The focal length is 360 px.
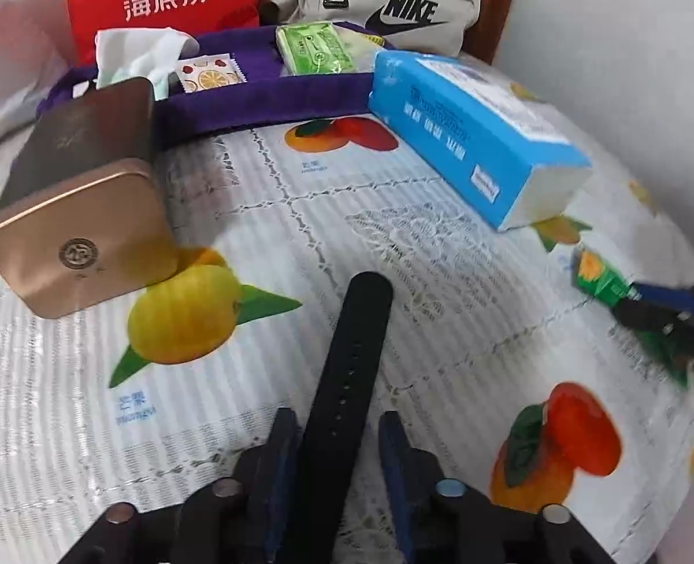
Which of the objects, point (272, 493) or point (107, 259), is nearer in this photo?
point (272, 493)

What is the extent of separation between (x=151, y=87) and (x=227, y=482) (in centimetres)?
20.8

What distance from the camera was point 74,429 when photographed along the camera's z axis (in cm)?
10.0

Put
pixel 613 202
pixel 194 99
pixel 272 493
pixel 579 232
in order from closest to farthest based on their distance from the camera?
pixel 272 493
pixel 194 99
pixel 579 232
pixel 613 202

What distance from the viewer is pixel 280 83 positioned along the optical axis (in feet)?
0.727

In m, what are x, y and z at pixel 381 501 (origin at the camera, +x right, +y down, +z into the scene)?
(0.013, 0.076, 0.107)

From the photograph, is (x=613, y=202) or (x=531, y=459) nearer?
(x=531, y=459)

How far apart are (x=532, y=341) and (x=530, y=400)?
32mm

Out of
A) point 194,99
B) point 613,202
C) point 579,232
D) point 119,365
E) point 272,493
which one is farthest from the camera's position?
point 613,202

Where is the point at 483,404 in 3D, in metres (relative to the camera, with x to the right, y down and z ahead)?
(0.058, 0.050, 0.135)

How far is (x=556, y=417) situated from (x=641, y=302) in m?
0.098

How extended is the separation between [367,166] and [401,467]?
189 millimetres

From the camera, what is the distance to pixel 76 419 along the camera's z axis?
10.3cm

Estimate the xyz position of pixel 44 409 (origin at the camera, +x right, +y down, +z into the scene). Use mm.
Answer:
(-128, 48, 101)

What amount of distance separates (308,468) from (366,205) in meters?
0.143

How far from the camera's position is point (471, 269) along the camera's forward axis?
0.181 metres

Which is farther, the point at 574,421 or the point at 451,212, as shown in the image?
the point at 451,212

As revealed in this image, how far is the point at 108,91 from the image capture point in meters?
0.148

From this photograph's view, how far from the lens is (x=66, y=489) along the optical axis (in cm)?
8.5

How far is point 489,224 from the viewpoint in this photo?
0.684 ft

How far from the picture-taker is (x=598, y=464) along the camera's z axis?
120 mm

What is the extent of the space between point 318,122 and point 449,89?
102mm

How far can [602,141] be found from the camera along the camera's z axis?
1.619 ft
